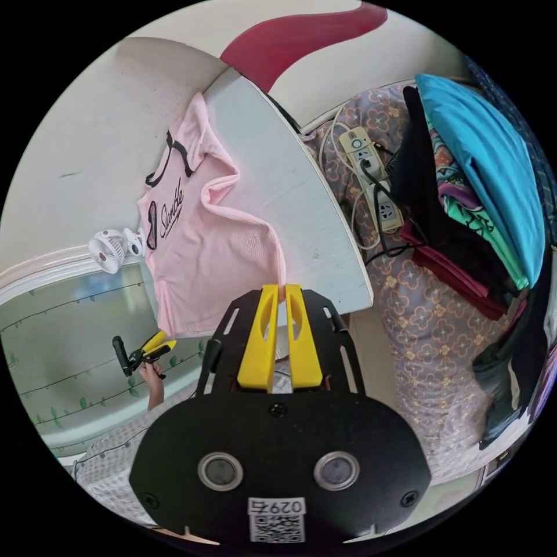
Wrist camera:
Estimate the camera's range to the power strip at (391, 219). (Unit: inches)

About 9.6 in

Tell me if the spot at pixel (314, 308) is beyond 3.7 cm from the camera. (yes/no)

Yes

